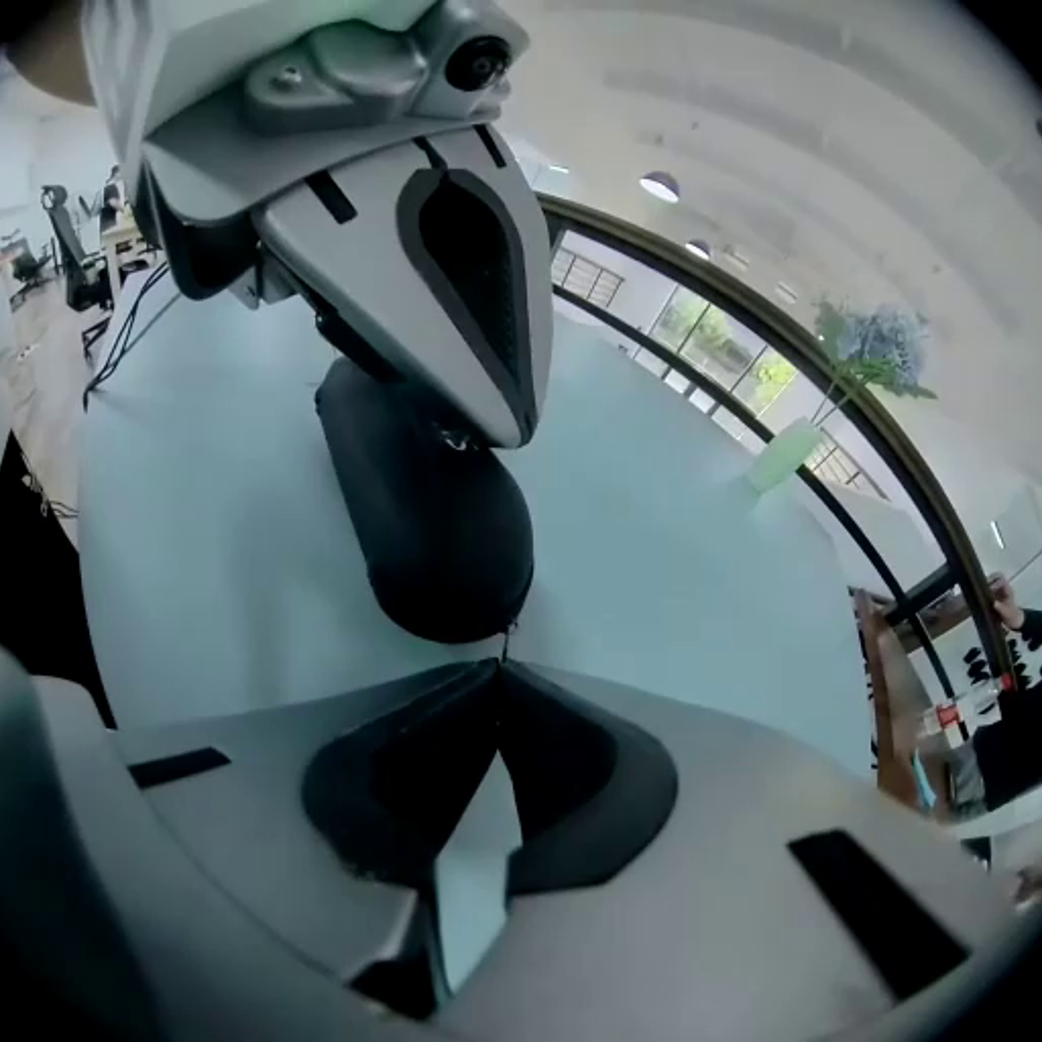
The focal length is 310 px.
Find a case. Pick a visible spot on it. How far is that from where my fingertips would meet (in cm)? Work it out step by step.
Where the fingertips would meet: at (486, 657), depth ≈ 10.7 cm
Case: at (428, 507), depth ≈ 9.7 cm
Ahead = object depth - fingertip depth = 9.7 - 10.7 = -1.0 cm
Right of the fingertips ≈ -1.8 cm
Down from the fingertips ≈ -5.5 cm
Total distance = sqrt(ahead^2 + right^2 + down^2) = sqrt((-1.0)^2 + (-1.8)^2 + (-5.5)^2) = 5.9 cm
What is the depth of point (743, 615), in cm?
19.5
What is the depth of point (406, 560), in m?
0.094
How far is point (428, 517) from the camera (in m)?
0.096
